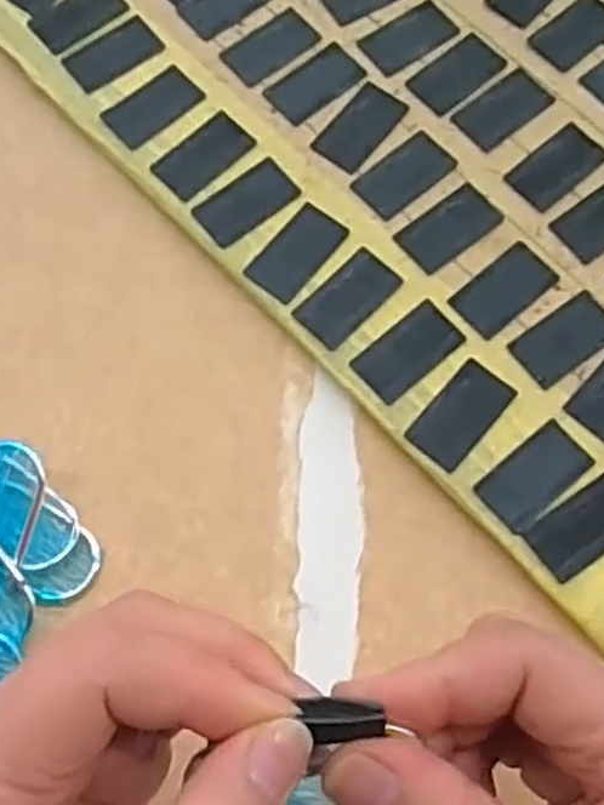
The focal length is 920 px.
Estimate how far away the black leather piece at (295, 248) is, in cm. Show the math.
Edge pixels: (330, 218), (263, 290)
Actual size ≈ 4.1 cm
Apparent size = √((330 − 263)² + (290 − 218)²) = 98 px
Depth = focal length × actual size / apparent size = 920 × 4.1 / 98 = 38.5 cm
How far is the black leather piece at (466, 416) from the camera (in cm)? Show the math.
Edge pixels: (494, 375), (425, 456)
Actual size ≈ 4.1 cm
Apparent size = √((494 − 425)² + (456 − 375)²) = 106 px
Depth = focal length × actual size / apparent size = 920 × 4.1 / 106 = 35.6 cm
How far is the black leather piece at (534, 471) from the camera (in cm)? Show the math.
Edge pixels: (493, 513), (571, 439)
Actual size ≈ 4.0 cm
Apparent size = √((571 − 493)² + (513 − 439)²) = 108 px
Depth = focal length × actual size / apparent size = 920 × 4.0 / 108 = 34.1 cm
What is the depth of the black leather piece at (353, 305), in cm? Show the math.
Edge pixels: (310, 334), (383, 264)
Actual size ≈ 4.1 cm
Apparent size = √((383 − 310)² + (334 − 264)²) = 101 px
Depth = focal length × actual size / apparent size = 920 × 4.1 / 101 = 37.3 cm
